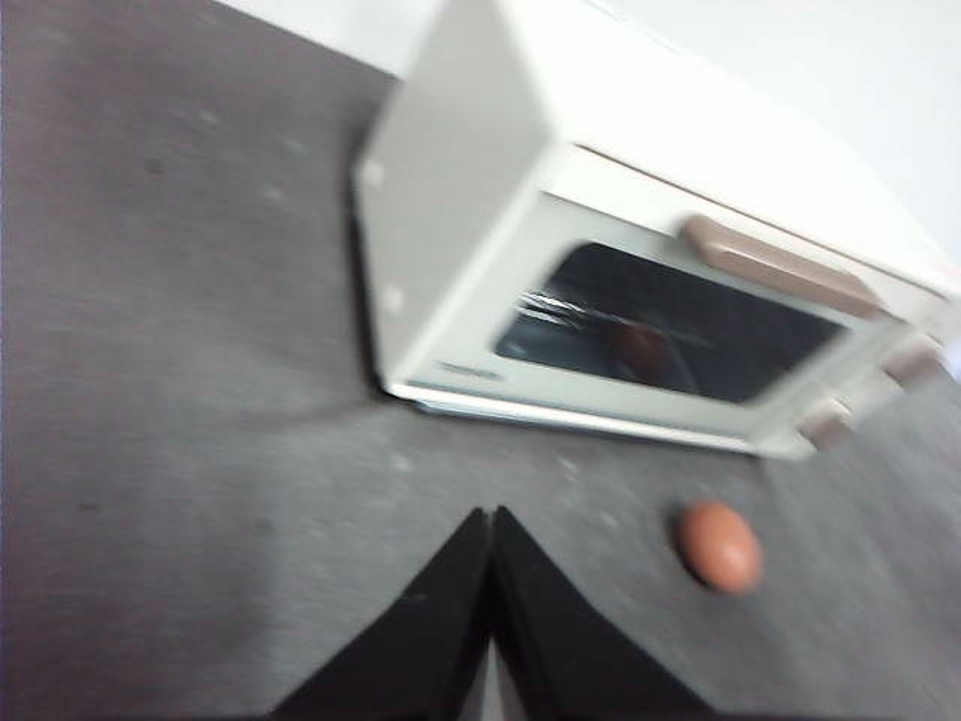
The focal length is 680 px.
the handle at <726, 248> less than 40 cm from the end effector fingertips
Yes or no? yes
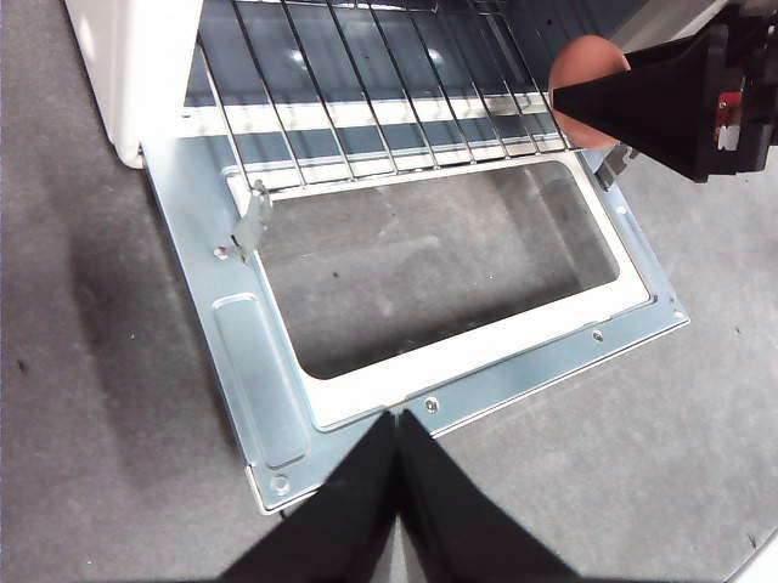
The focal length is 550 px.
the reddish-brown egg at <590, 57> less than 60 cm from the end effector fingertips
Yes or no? yes
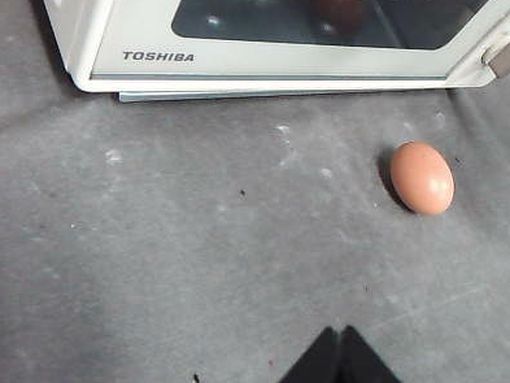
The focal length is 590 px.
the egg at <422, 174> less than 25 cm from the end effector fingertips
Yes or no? no
